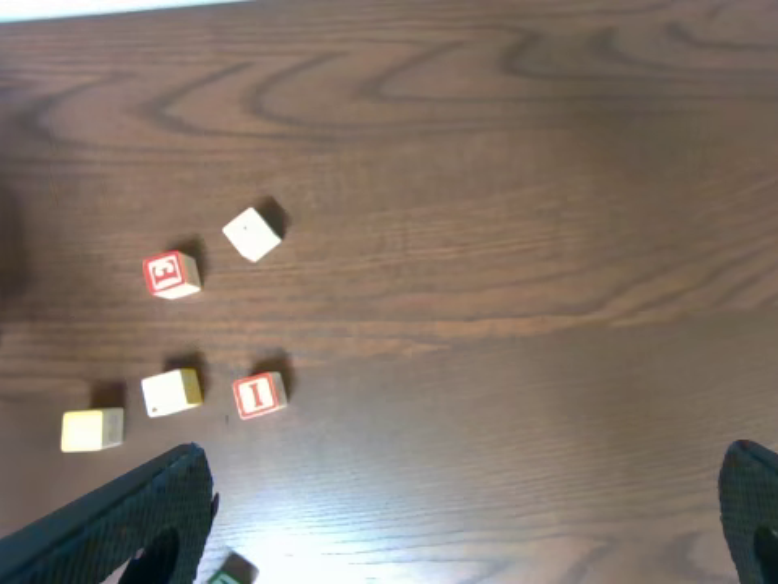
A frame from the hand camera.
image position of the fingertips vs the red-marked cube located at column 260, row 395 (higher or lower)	lower
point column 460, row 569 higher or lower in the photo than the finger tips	lower
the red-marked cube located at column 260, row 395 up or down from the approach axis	down
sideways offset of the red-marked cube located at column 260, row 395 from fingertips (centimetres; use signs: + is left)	15.9
